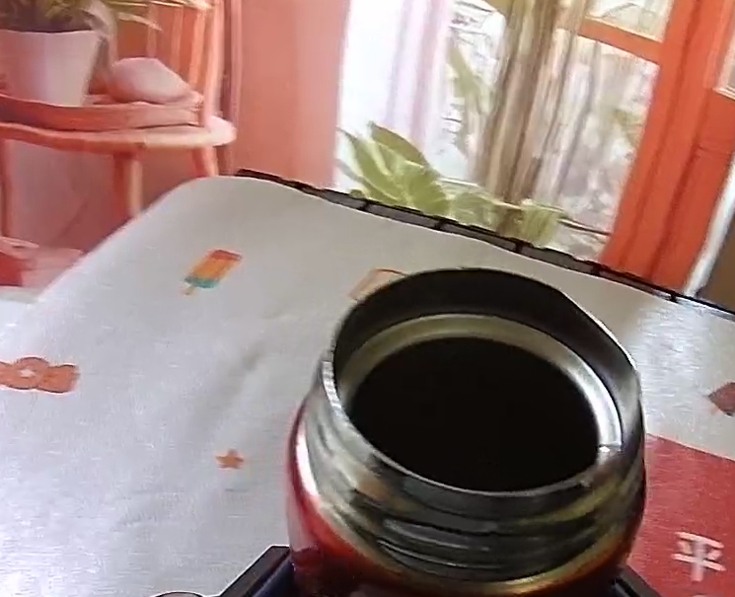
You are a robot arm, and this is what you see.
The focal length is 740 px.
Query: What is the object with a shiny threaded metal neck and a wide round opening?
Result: It is an open red metal flask.
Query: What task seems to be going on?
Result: Handling an open flask, though the exact step isn't clear.
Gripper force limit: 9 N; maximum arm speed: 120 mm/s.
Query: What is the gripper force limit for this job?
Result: 9 N
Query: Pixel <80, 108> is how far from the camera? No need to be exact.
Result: About 29 inches
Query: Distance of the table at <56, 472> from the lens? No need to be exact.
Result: About 13 inches
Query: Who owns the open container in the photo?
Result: The photo can't tell.
